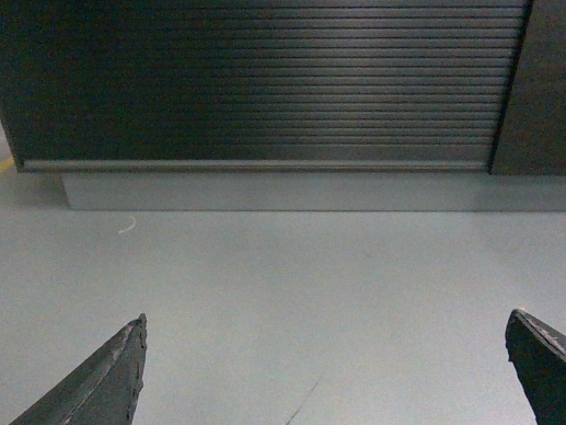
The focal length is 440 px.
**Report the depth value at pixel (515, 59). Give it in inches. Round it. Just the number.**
43

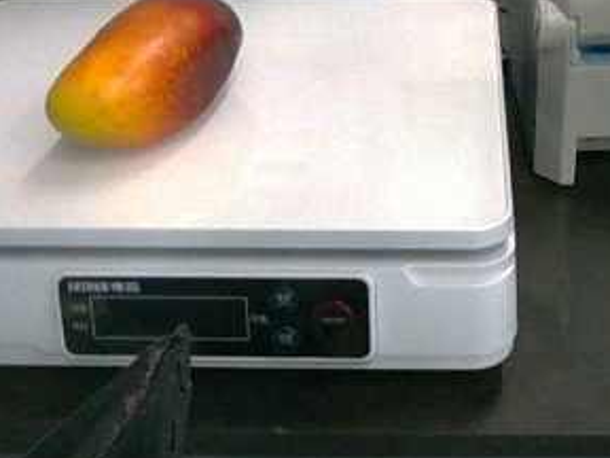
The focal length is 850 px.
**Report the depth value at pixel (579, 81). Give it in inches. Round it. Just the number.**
19

